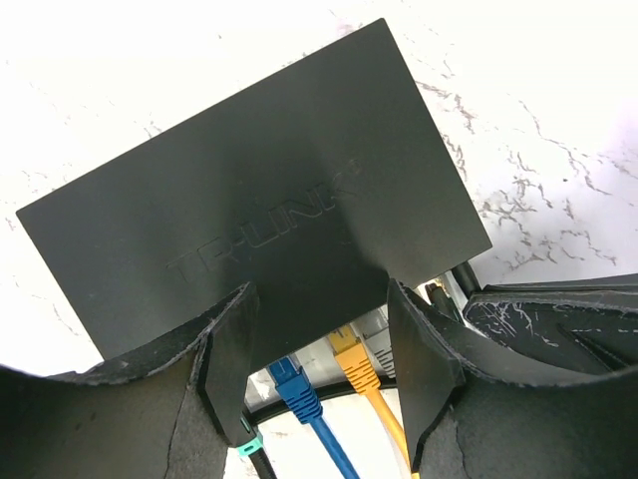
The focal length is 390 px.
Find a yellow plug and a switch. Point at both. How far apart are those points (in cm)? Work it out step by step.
Yellow plug: pixel (354, 364), depth ≈ 16.5 cm
Switch: pixel (259, 200), depth ≈ 15.0 cm
Difference in the image plane ≈ 7.7 cm
Depth difference = 16.5 - 15.0 = 1.5 cm
Total distance = sqrt(difference in the image plane^2 + depth difference^2) = sqrt(7.7^2 + 1.5^2) = 7.8 cm
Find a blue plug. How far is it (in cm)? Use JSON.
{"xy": [292, 384], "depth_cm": 16.3}
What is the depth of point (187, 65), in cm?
16.9
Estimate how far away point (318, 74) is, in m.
0.15
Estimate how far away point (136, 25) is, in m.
0.17
